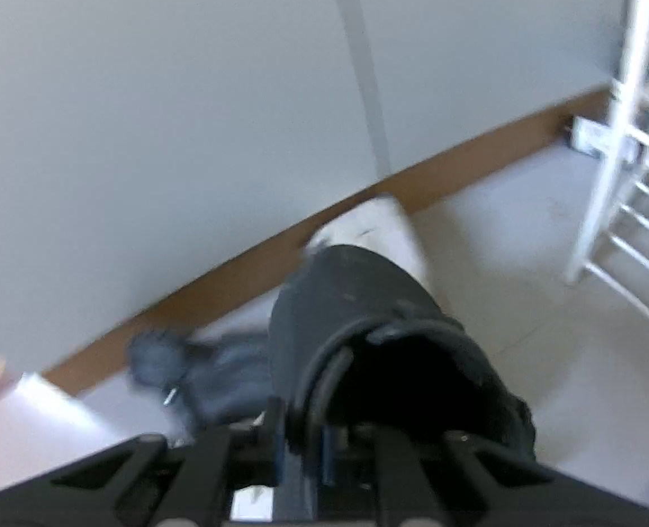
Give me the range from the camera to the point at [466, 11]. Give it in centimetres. 34.7 cm
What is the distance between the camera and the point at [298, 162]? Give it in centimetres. 39.4 cm
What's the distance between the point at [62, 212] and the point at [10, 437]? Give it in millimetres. 386 mm
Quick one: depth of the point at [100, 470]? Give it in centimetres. 6.9 cm
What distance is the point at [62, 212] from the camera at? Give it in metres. 0.308 m
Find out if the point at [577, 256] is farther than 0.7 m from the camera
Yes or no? No
